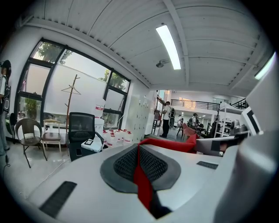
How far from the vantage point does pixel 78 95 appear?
1368 mm

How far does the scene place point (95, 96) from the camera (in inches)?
69.10

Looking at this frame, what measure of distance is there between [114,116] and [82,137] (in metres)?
1.581

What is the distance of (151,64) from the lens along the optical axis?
1.869m

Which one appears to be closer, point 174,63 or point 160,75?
point 174,63

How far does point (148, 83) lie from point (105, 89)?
2181 mm

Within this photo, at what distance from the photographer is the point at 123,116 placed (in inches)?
102.57

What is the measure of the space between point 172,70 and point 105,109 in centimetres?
263.5

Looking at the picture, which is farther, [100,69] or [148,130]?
[148,130]

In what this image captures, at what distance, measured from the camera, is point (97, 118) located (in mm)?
1418

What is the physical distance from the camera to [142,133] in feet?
8.848

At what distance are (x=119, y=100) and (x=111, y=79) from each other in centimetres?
82.7

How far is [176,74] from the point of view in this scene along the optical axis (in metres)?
1.975

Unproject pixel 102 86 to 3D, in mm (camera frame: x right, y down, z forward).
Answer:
(-1108, -862, 1844)

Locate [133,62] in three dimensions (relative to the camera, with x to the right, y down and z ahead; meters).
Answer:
(-0.125, -1.754, 1.906)

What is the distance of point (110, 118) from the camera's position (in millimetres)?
2346

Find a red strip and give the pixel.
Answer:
[142, 180]

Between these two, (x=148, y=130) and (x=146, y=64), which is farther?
(x=148, y=130)
